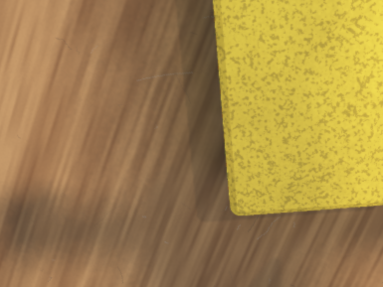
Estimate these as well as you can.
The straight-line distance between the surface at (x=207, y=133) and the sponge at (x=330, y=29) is fifty-nine millimetres.
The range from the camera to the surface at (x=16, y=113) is one hundred seventy-four millimetres.
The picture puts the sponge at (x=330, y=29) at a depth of one hundred thirty-three millimetres.
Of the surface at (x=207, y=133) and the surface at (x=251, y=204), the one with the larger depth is the surface at (x=207, y=133).
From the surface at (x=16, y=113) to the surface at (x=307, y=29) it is one hundred four millimetres.
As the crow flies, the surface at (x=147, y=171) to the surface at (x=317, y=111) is sixty-seven millimetres.
